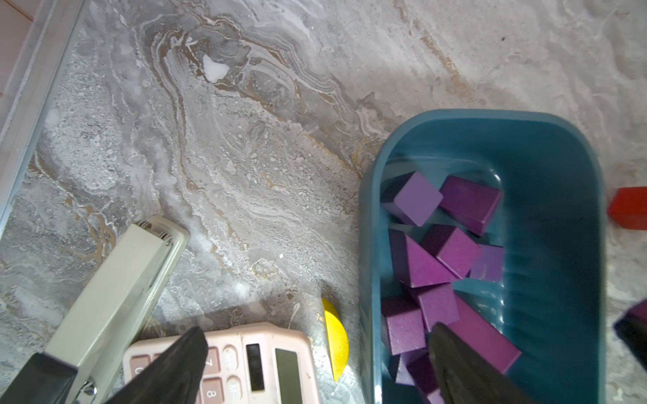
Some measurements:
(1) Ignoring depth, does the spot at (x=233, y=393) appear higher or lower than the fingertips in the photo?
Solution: lower
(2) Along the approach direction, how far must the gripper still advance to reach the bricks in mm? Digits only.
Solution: 80
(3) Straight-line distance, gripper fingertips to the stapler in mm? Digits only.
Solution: 133
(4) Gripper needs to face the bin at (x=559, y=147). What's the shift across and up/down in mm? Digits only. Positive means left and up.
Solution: (-170, +51)
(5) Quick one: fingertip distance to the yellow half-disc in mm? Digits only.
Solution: 89
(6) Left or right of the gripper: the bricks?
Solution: right
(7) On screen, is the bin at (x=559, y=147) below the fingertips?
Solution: no
